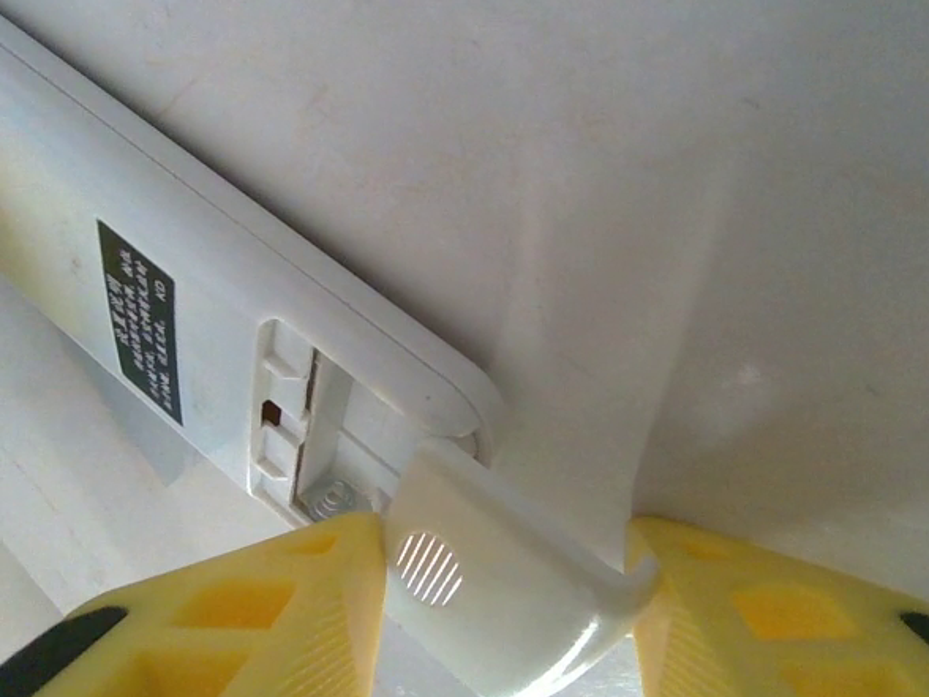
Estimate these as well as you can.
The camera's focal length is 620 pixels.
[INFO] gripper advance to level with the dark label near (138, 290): 1.7 cm
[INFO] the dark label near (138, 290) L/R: Left
